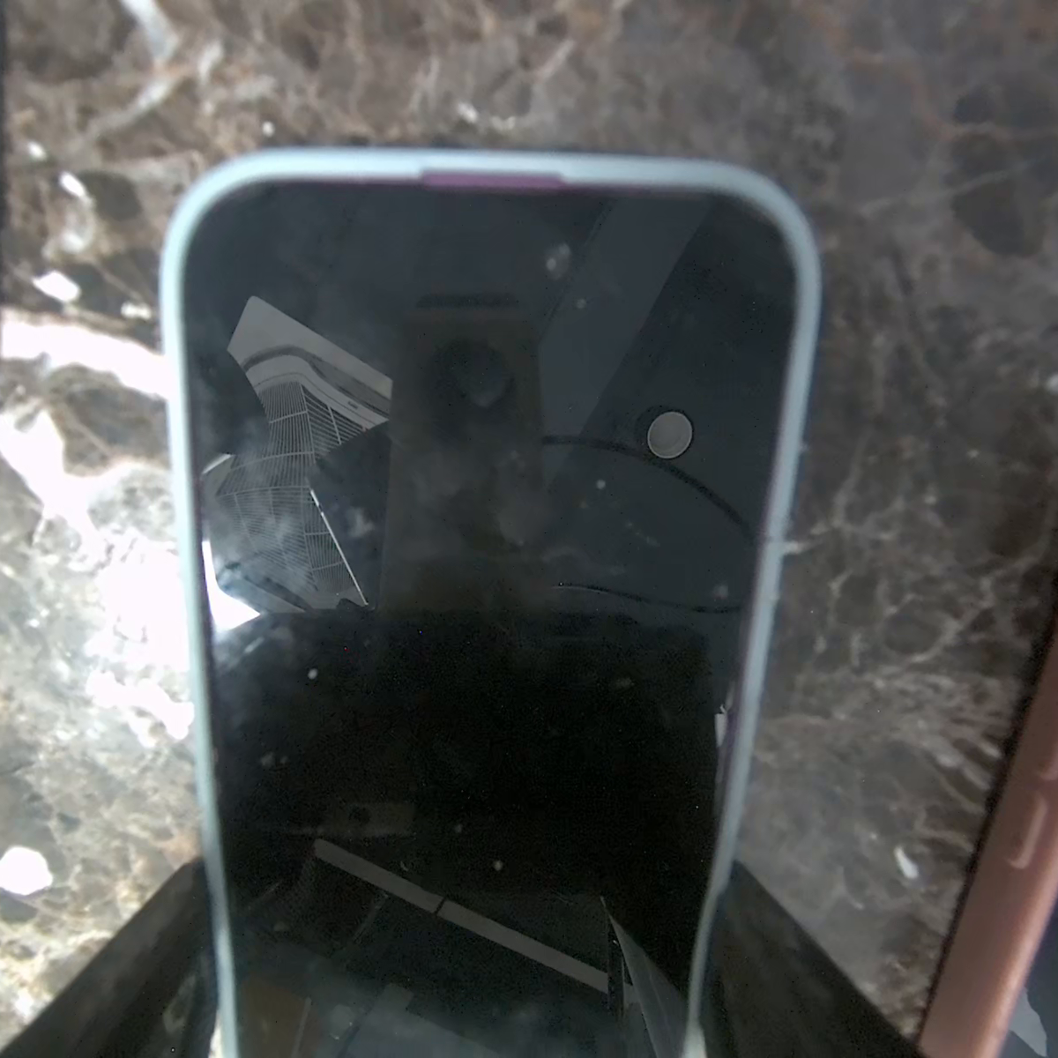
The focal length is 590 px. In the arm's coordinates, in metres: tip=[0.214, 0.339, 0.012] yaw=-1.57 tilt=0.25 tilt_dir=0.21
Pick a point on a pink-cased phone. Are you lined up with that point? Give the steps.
Pink-cased phone: at (1020, 872)
Spot straight below the gripper: (454, 878)
Gap right in the picture ≈ 0.084 m
Gap up in the picture ≈ 0.007 m
Picture right, in the arm's axes = (cos(yaw), sin(yaw)) = (cos(-1.57), sin(-1.57)) = (0.001, -1.000)
Picture up, in the arm's axes = (-sin(yaw), cos(yaw)) = (1.000, 0.001)
Move = gap right · picture right + gap up · picture up = 0.084 · (0.001, -1.000) + 0.007 · (1.000, 0.001) = (0.007, -0.084) m
Target = tip + move = (0.214, 0.339) + (0.007, -0.084) = (0.221, 0.255) m
Distance to move = √(0.007² + (-0.084)²) = 0.084 m
Lined up (within 0.02 m)? 0.084 ≥ 0.02, so no
